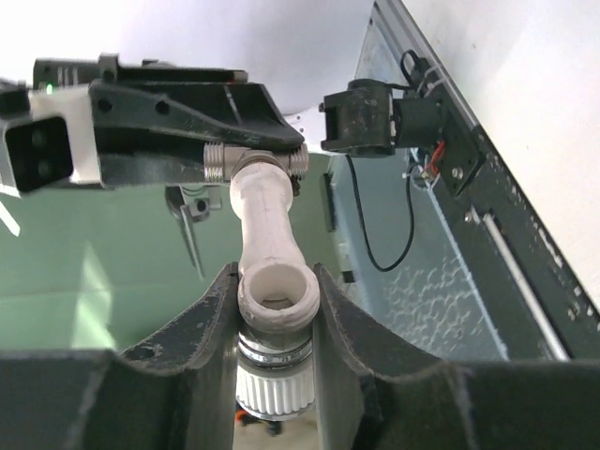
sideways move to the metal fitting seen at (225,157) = 0.027 m to the left
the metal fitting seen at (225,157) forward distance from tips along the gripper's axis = 0.072 m
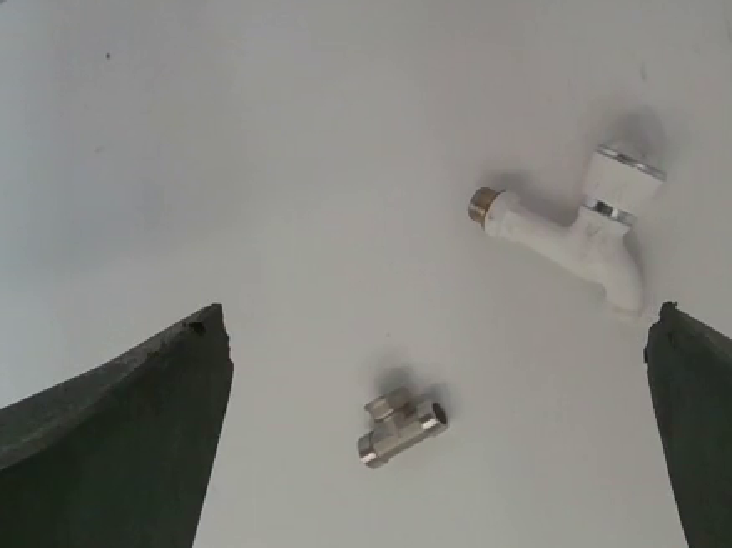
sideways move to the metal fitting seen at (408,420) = 0.020 m to the left
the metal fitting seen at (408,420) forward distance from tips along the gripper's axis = 0.098 m
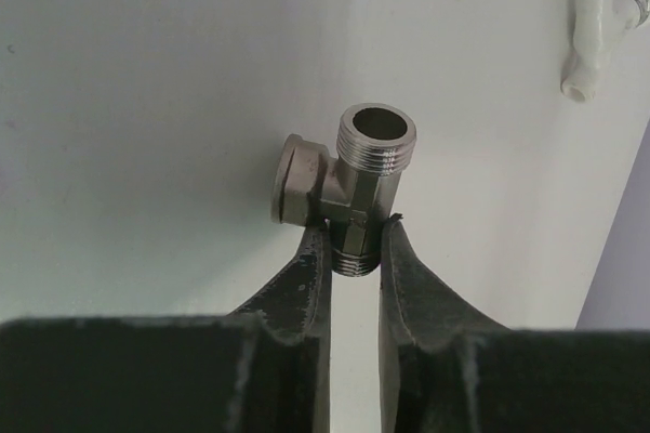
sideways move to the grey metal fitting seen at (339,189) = 0.005 m to the left
